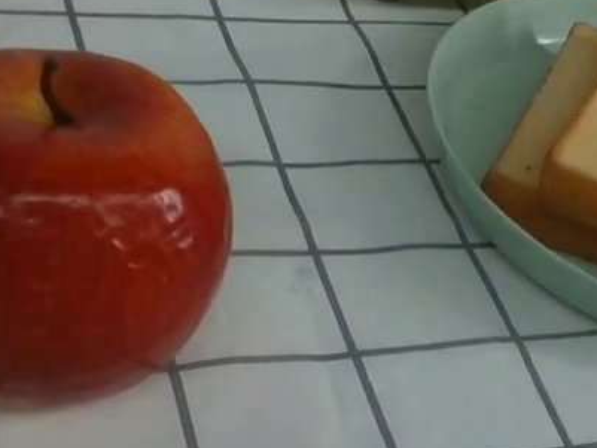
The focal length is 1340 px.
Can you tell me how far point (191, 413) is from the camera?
32.5 cm

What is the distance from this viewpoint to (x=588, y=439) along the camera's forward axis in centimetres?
34.0

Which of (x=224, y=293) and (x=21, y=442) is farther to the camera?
(x=224, y=293)

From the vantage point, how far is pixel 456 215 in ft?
1.33

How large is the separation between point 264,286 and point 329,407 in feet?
0.15

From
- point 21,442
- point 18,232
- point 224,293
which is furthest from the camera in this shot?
point 224,293

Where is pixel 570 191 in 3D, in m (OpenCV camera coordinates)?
(0.076, -0.009, 0.371)

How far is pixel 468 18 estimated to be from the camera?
0.45m

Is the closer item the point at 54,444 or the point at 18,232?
the point at 18,232

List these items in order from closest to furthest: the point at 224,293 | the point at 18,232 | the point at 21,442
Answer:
the point at 18,232 < the point at 21,442 < the point at 224,293

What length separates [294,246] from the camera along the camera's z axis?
1.243 ft

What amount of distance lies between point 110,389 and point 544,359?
0.12 metres

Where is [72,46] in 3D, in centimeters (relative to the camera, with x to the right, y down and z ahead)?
(-6.9, -5.5, 43.4)

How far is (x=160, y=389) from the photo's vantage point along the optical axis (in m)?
0.33

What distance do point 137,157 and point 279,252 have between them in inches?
3.76

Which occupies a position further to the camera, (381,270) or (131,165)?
(381,270)

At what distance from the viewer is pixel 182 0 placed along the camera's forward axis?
0.47 metres

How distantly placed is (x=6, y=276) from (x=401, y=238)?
143mm

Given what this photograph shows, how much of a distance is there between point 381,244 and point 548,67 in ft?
0.40

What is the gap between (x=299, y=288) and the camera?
14.42 inches

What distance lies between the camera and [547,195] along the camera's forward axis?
0.38m

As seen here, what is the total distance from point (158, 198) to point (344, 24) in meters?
0.20

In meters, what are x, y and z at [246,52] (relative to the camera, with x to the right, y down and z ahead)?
(-0.017, -0.056, 0.450)
